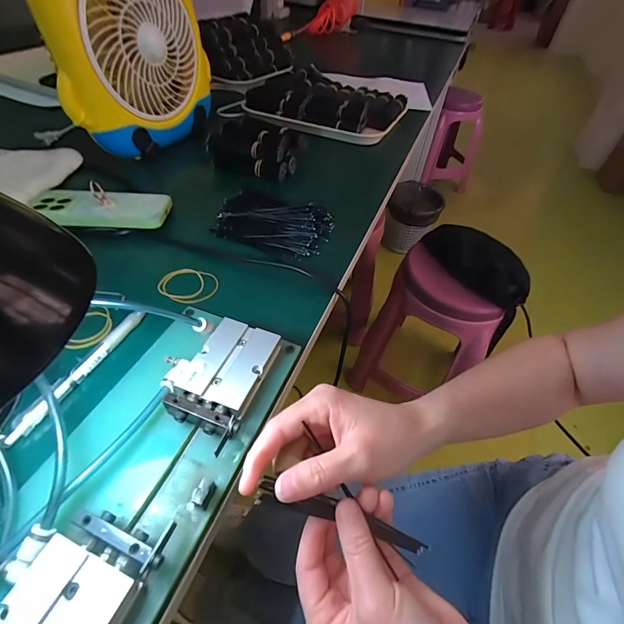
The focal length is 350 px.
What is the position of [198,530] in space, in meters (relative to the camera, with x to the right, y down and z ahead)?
(-0.070, 0.136, 0.219)

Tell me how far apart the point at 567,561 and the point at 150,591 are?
0.300 metres

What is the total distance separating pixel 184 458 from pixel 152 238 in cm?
27.7

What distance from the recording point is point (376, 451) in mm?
209

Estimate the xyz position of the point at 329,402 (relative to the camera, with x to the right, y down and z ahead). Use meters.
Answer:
(0.011, 0.058, 0.224)

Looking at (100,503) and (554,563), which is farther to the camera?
(554,563)

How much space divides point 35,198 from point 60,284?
1.259 feet

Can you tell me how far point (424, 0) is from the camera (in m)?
1.663

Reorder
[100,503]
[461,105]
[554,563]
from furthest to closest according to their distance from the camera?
[461,105] → [554,563] → [100,503]

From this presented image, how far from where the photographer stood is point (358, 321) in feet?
3.974

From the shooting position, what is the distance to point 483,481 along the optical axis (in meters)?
0.443

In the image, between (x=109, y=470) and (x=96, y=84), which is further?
(x=96, y=84)

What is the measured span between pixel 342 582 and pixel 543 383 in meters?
0.218

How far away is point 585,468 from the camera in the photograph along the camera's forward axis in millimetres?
355

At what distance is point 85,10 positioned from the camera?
422mm

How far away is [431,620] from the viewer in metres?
0.183

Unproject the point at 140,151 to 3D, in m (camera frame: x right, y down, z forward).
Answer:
(-0.262, -0.246, 0.540)

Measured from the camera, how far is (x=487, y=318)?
80.2 cm

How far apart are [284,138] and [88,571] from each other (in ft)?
1.824

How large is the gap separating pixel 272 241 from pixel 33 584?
0.342 metres

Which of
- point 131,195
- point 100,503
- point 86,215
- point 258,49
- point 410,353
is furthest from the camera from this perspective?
point 410,353

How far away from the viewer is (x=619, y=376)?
280 mm

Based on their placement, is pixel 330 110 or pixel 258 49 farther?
pixel 258 49
